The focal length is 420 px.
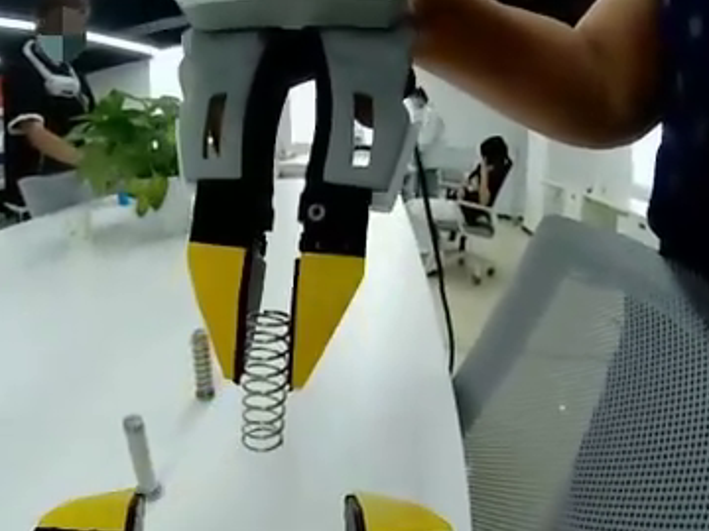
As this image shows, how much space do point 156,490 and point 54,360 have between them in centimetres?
21.8

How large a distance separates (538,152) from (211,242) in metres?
5.010

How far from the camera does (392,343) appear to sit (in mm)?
422

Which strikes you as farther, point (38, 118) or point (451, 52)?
point (38, 118)

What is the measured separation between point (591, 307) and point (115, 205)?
1.380 m

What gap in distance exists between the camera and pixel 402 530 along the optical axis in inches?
3.39

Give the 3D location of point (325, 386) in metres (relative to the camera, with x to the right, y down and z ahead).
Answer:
(-0.022, 0.101, 0.338)

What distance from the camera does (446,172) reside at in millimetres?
4266

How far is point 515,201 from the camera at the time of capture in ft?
15.842

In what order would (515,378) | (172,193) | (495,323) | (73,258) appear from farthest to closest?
(172,193) → (73,258) → (495,323) → (515,378)

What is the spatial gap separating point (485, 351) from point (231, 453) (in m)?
0.225

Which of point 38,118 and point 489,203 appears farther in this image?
point 489,203

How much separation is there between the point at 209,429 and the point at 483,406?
8.71 inches

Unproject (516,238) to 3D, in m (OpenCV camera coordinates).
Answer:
(1.819, -0.315, 4.387)

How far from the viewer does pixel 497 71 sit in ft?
0.807

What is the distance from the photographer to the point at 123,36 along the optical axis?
154.34 inches

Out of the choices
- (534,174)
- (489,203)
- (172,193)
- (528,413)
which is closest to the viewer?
(528,413)

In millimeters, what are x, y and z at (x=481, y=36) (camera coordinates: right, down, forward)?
(88, -144, 229)

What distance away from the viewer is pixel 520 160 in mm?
4666

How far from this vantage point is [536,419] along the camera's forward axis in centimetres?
26.8

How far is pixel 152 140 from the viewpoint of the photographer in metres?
0.697

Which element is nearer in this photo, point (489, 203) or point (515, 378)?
point (515, 378)

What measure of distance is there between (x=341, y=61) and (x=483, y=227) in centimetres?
342.8
